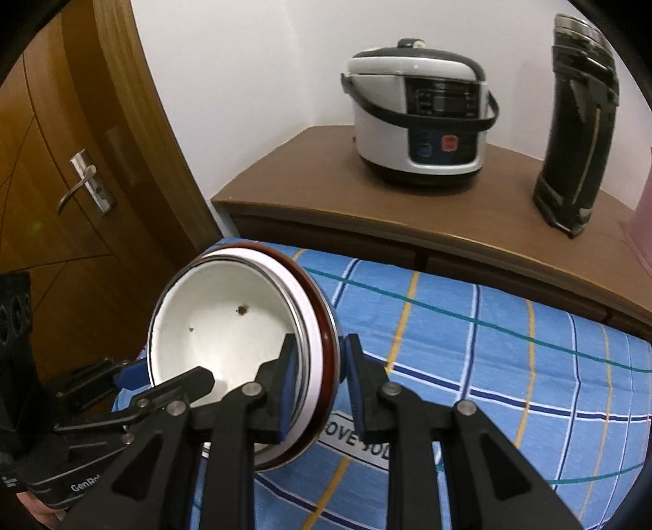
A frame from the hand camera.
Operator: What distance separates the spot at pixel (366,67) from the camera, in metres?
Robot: 0.218 metres
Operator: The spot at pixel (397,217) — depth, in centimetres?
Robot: 29.2 centimetres
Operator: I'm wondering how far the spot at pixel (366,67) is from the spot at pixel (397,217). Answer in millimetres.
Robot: 200 millimetres
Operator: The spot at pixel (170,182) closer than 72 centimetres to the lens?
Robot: yes
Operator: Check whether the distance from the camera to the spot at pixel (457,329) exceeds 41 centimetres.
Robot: no
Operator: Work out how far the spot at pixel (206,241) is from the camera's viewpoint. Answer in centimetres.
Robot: 43.3 centimetres
